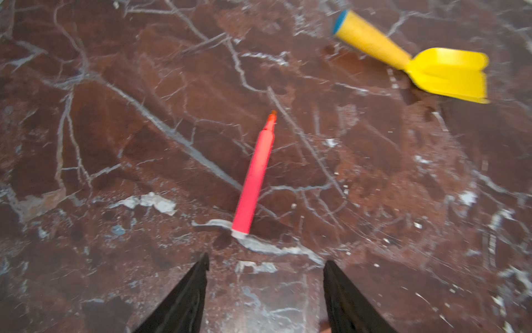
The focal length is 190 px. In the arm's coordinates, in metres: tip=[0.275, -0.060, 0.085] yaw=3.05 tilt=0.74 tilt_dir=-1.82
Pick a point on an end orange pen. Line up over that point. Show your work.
End orange pen: at (246, 206)
Spot straight below the gripper: (250, 249)
Gap right in the image ≈ -0.005 m
Gap up in the image ≈ 0.036 m
Image right, in the arm's axes = (cos(yaw), sin(yaw)) = (cos(3.05), sin(3.05)) = (-0.996, 0.091)
Image up, in the arm's axes = (-sin(yaw), cos(yaw)) = (-0.091, -0.996)
Move = gap right × image right + gap up × image up = -0.005 × (-0.996, 0.091) + 0.036 × (-0.091, -0.996) = (0.002, -0.036) m
Target = tip + move = (0.275, -0.060) + (0.002, -0.036) = (0.277, -0.096) m
Length of the move = √(0.002² + (-0.036)²) = 0.036 m
Lined up to begin with (within 0.02 m)? 0.036 ≥ 0.02, so no
